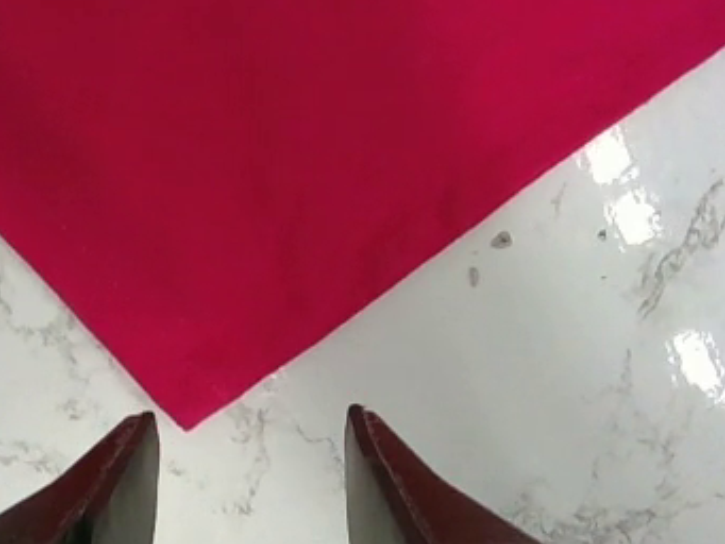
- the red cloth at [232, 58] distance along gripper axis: 8.9cm
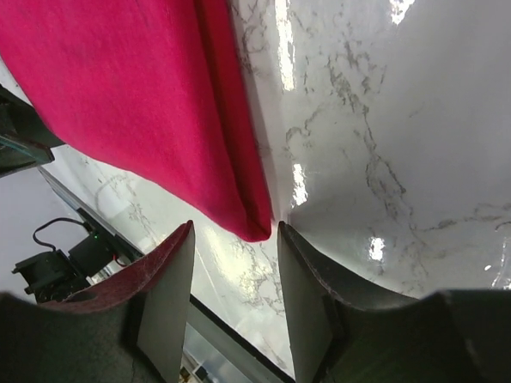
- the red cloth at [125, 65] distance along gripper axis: 4.2cm
